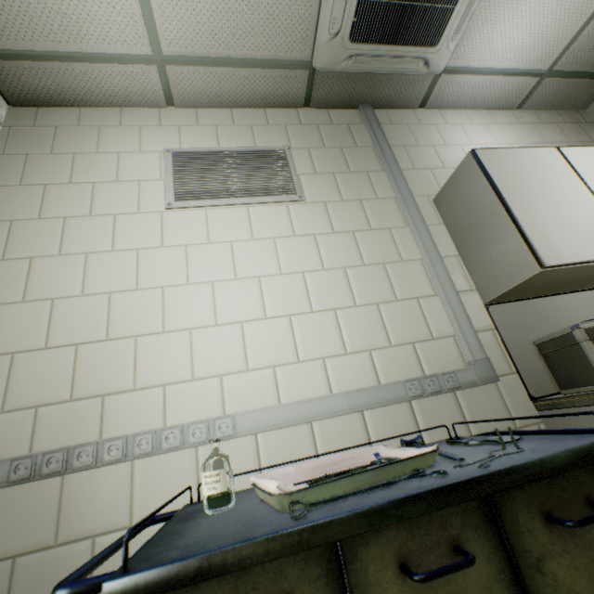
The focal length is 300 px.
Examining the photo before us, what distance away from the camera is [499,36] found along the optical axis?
2125 mm

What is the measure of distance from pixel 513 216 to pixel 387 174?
886 millimetres

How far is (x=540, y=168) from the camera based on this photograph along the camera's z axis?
1.71 metres

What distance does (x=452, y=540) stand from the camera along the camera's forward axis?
0.58 metres

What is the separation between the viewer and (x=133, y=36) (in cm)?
173

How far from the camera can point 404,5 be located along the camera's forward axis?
5.87 feet

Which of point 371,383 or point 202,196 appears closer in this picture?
point 371,383

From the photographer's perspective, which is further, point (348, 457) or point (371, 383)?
point (371, 383)

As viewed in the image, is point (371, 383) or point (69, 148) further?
point (69, 148)

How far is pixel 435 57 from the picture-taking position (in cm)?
210

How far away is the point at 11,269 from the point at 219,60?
68.3 inches

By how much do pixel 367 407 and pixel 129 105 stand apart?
2.46m

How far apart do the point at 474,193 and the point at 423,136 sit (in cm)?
94

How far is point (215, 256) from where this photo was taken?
165cm

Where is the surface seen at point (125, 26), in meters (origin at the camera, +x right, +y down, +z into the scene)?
(-0.97, -1.53, 1.68)

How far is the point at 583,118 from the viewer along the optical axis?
2.82 m

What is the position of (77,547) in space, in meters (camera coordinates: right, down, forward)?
(-0.79, 0.90, 1.07)

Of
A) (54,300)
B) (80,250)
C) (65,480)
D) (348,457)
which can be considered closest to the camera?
(348,457)

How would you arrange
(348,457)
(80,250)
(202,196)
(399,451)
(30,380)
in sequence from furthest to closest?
(202,196), (80,250), (30,380), (348,457), (399,451)

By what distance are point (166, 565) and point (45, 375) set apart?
1193mm

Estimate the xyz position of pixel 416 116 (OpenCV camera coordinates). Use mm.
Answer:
(994, -1505, 2477)

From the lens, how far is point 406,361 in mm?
1535

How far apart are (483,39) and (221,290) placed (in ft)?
8.38
